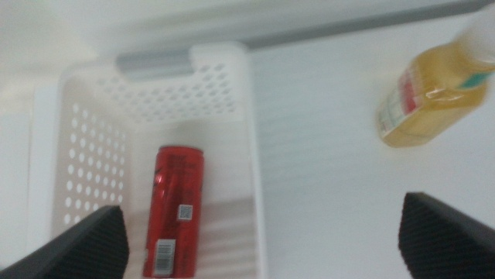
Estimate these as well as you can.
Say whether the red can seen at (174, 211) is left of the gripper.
yep
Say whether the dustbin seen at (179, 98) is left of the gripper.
yep
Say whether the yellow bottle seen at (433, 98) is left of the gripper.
nope
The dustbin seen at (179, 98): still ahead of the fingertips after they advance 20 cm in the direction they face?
yep
